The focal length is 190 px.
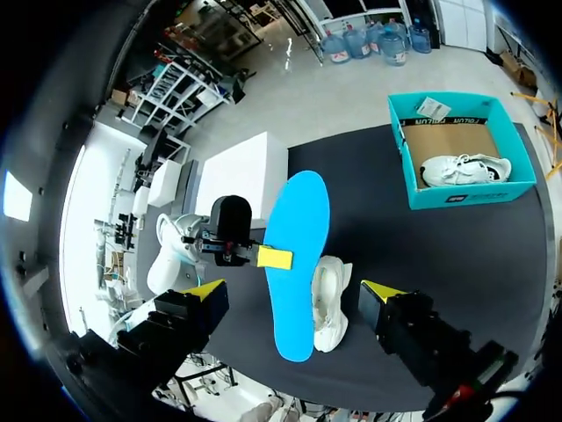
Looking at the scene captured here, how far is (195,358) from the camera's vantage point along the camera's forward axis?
1.362 m

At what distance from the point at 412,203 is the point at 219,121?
3216mm

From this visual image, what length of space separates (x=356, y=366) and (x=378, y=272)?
0.304m

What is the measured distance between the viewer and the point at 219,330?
70.0 cm

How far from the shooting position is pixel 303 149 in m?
0.664

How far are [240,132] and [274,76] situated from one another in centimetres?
111.6

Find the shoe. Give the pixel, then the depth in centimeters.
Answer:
[332,303], 40.2 centimeters

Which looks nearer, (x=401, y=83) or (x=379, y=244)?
(x=379, y=244)

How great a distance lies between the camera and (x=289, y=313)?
0.694ft

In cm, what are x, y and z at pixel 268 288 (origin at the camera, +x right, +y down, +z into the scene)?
(-9.2, 25.6, 61.5)

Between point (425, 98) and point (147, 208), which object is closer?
point (425, 98)

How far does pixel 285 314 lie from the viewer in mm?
214

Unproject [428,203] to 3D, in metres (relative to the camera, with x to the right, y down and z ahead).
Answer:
(0.335, -0.032, 0.371)

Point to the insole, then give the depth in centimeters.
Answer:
[297, 255], 21.4 centimeters

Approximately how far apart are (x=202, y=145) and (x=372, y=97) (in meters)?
2.778

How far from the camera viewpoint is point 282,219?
239 mm

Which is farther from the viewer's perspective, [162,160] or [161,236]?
[162,160]

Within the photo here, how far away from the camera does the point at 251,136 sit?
82.71 inches

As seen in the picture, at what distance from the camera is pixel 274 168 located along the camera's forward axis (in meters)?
0.589
